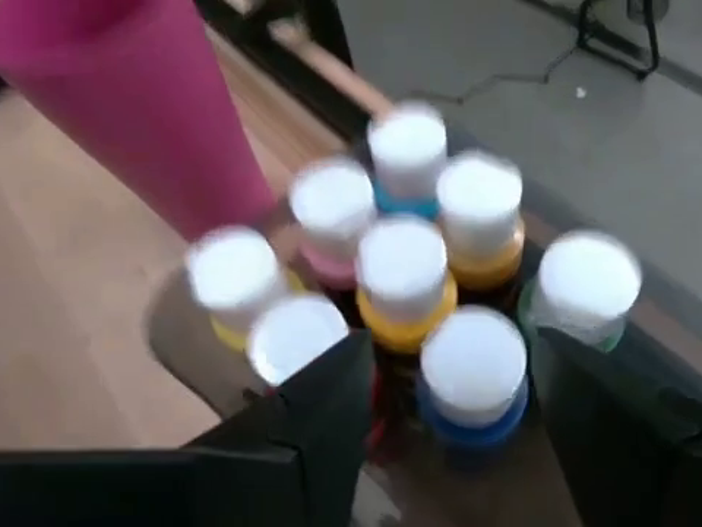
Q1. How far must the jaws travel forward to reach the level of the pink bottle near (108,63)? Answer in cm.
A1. 8.1 cm.

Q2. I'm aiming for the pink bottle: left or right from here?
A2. Left.

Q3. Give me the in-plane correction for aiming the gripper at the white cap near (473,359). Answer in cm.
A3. 0.4 cm to the right / 1.0 cm down.

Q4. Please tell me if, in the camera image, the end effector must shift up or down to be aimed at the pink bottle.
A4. Up.

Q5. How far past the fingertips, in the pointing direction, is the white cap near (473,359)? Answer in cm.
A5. 1.0 cm.

